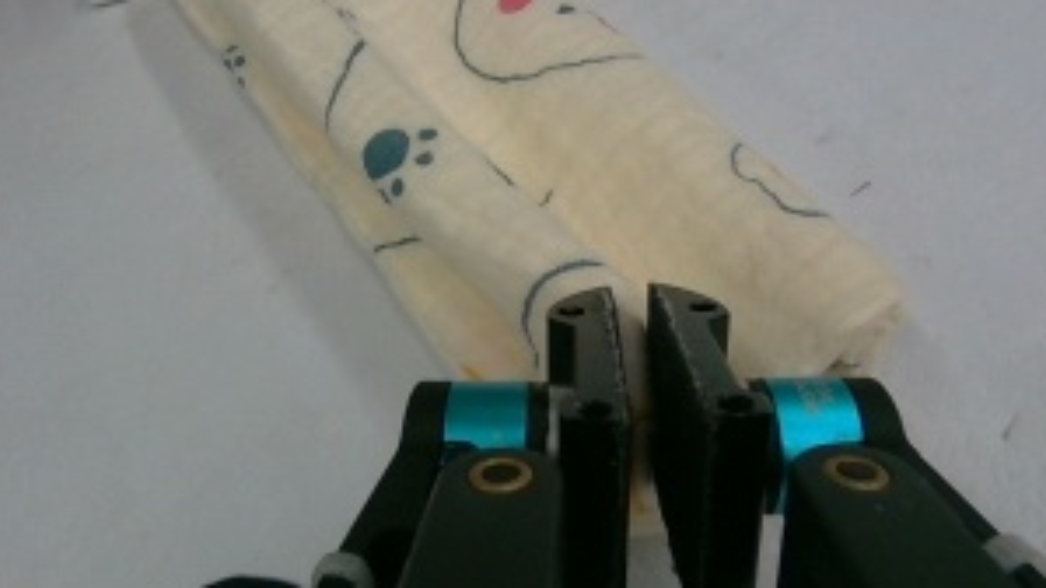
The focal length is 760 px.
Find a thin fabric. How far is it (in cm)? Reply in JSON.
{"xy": [488, 106], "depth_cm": 17.2}
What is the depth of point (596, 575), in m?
0.080
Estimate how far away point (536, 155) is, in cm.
16.3
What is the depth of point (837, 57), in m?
0.164
